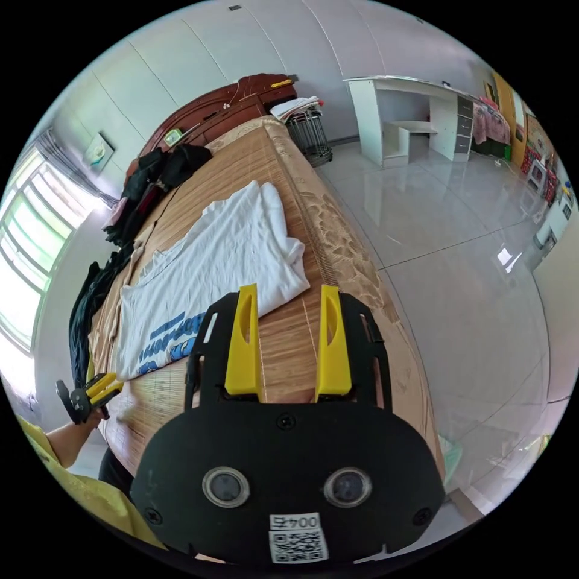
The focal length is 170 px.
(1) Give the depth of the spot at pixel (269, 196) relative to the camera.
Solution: 17.5 inches
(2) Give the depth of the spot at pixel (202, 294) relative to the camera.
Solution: 15.5 inches
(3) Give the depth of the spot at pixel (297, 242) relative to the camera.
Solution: 13.3 inches
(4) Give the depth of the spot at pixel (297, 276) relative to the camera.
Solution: 12.4 inches
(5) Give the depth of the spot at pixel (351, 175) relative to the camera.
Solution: 57.1 inches
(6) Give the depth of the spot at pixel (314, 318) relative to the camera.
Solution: 11.6 inches
